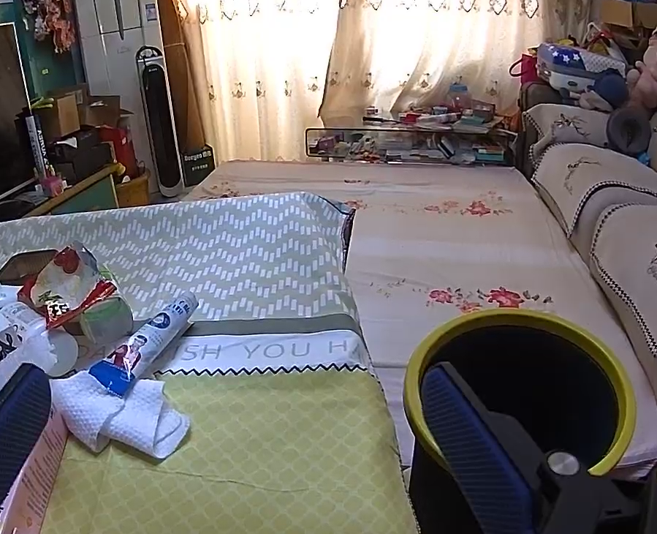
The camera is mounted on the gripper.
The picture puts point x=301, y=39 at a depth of 263 centimetres.
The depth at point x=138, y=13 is 222 centimetres.
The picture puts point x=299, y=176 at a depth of 246 centimetres.
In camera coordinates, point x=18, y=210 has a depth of 160 centimetres.
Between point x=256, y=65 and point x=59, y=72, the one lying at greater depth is point x=256, y=65.
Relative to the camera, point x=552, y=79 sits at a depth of 200 centimetres.
